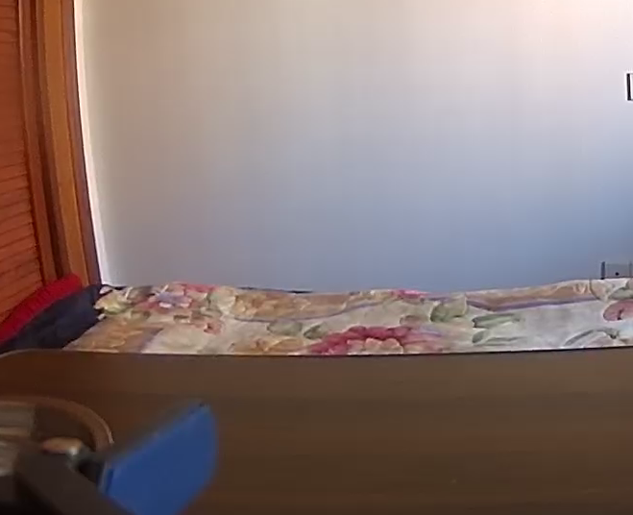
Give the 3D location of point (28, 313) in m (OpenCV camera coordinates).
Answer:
(-0.590, 0.114, 1.360)

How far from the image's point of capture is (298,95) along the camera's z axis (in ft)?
7.455

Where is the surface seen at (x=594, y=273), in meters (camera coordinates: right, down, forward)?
(0.880, 0.053, 2.149)

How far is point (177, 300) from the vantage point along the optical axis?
160.4 cm

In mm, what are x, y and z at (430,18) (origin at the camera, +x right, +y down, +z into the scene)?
(338, -740, 2102)

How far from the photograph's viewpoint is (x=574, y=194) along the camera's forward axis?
2.109 meters

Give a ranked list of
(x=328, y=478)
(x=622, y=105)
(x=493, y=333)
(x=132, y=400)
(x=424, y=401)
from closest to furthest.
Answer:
1. (x=328, y=478)
2. (x=424, y=401)
3. (x=132, y=400)
4. (x=493, y=333)
5. (x=622, y=105)

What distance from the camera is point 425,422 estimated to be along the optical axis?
0.465m

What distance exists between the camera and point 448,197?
2.219 meters

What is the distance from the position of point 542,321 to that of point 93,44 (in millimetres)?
1894

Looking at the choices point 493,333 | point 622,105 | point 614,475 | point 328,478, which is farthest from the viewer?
point 622,105

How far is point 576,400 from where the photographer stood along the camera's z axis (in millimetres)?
461

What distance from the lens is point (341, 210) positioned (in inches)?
91.56

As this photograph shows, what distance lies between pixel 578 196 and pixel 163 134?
4.635 ft

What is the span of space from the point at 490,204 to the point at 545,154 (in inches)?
9.23

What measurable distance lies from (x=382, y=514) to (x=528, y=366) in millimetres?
206

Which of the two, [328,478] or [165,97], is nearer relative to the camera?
[328,478]

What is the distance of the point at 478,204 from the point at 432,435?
6.003 feet

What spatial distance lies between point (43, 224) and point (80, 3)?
129.9cm

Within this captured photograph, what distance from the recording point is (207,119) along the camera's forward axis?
7.801 ft

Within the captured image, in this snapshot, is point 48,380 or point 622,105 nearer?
point 48,380

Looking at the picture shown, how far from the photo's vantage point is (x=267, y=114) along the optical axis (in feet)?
7.602

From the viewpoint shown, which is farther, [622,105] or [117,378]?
[622,105]
